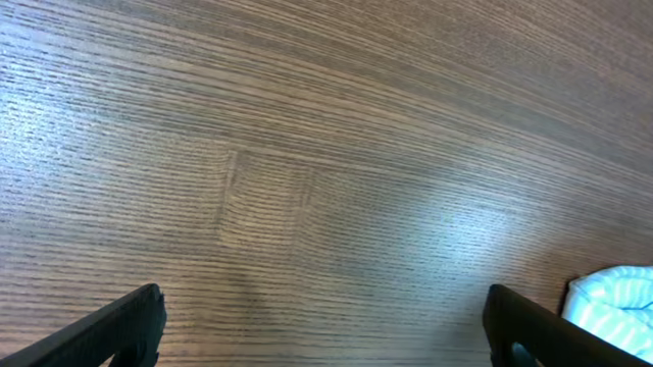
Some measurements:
I'm teleoperating. How do I nudge the gripper in its own frame to get to the striped cloth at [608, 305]?
(a) 19.1 centimetres left, 9.9 centimetres down and 9.3 centimetres forward (b) 19.1 centimetres left, 9.9 centimetres up and 9.3 centimetres forward (c) 19.1 centimetres right, 9.9 centimetres down and 9.3 centimetres forward (d) 19.1 centimetres right, 9.9 centimetres up and 9.3 centimetres forward
Answer: (c)
